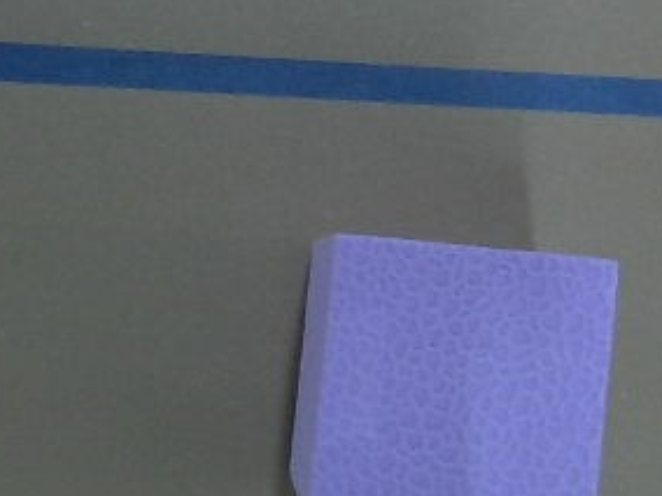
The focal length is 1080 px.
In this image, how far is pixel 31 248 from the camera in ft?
0.897

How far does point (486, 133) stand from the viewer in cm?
28.7

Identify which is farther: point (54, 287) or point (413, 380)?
point (54, 287)

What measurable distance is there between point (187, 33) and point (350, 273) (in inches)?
3.64

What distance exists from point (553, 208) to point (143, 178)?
0.356ft

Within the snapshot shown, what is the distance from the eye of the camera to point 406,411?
0.729ft

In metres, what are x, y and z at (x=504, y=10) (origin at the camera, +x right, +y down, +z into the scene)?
(0.046, -0.063, 0.287)

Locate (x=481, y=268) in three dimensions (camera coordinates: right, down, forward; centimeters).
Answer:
(3.1, 0.4, 22.5)

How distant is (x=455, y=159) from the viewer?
286mm

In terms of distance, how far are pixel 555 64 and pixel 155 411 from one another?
0.459 feet

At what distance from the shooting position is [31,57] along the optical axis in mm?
274

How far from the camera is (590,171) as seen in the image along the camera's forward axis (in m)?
0.290

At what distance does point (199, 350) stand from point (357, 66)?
85 millimetres

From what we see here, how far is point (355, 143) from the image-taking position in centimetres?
28.3

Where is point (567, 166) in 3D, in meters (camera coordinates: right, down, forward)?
(0.063, -0.022, 0.289)

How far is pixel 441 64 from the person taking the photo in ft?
0.936

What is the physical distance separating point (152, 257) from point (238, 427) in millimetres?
50

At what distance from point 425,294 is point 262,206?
71 mm

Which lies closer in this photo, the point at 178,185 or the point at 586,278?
the point at 586,278

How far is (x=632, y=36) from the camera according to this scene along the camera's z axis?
0.955 feet
